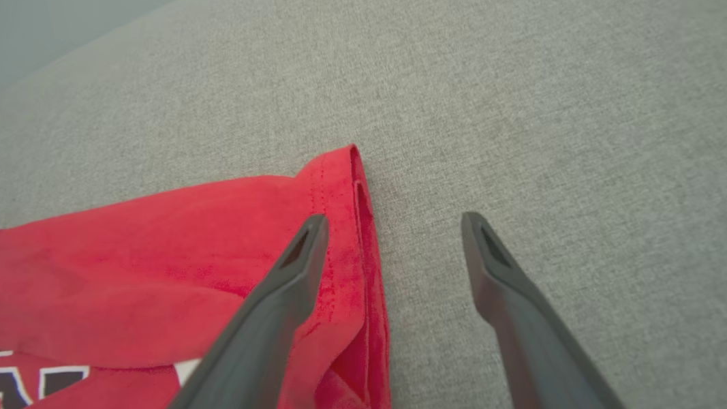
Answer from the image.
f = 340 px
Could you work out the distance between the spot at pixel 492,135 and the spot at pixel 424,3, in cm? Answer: Approximately 11.0 centimeters.
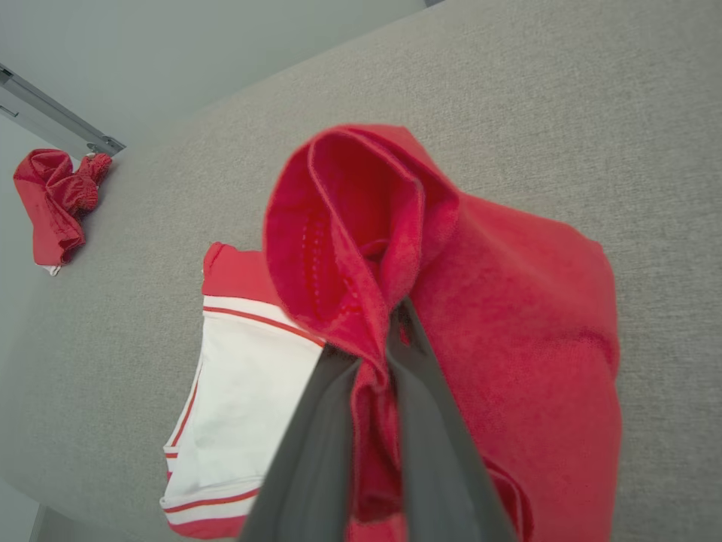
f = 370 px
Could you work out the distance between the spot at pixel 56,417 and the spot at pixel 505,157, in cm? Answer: Approximately 50.2 centimeters.
